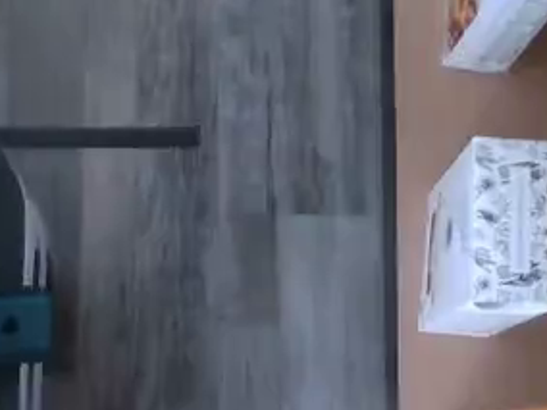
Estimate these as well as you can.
how far away is pixel <235, 183> from the camera in this shot
Answer in centimeters. Number only.
105.9

How far does the camera sit from pixel <207, 281>? Answer in centimeters. Number only.
103.7

Distance of pixel <407, 322> relative to pixel <207, 281>? Answer in centimeters. Number only.
18.8

How far does pixel <216, 76> lie from the point of view of this shot? Answer in centimeters. Number only.
108.3

Estimate the distance between the camera and pixel <141, 243>. Answer in centimeters. Number only.
104.3

How far from pixel <141, 243> is pixel <235, 183>? Answer in centimeters. Number only.
10.0

